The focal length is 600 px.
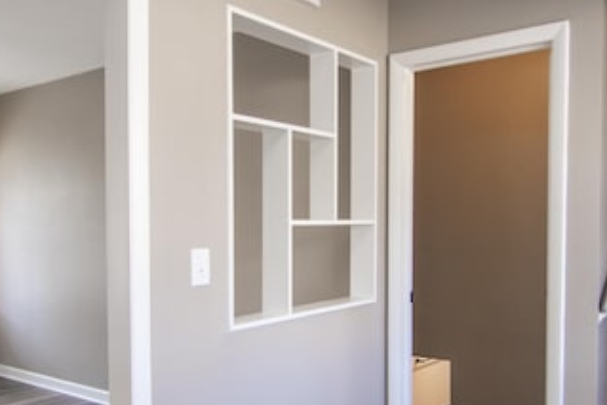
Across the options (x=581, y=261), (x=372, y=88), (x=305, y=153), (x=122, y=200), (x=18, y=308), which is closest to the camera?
(x=122, y=200)

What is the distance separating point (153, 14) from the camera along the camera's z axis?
200 cm

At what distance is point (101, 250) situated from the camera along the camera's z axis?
462 cm

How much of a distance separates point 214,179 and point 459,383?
2639mm

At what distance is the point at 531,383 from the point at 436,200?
4.37ft

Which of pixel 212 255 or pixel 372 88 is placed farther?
pixel 372 88

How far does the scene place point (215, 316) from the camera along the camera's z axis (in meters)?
2.17

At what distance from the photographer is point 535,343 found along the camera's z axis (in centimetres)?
372

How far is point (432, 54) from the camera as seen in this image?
9.99ft

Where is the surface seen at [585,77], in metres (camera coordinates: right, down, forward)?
(1.22, -0.53, 2.65)

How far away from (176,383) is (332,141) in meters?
1.31

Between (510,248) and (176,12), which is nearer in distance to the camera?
(176,12)

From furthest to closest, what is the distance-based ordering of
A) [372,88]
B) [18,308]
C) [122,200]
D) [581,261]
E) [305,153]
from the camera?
[18,308]
[305,153]
[372,88]
[581,261]
[122,200]

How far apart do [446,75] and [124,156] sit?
8.95ft

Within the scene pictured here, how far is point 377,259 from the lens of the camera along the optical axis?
10.1ft

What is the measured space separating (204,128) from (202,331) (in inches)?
28.3

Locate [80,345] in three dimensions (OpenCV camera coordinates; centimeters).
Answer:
(-177, 114, 474)

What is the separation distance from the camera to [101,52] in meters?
4.27

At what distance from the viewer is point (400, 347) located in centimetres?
311

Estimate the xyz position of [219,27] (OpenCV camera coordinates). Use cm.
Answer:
(-30, -62, 224)

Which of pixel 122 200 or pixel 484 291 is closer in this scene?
pixel 122 200

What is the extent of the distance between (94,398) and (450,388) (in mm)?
2726

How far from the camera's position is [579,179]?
2638 millimetres
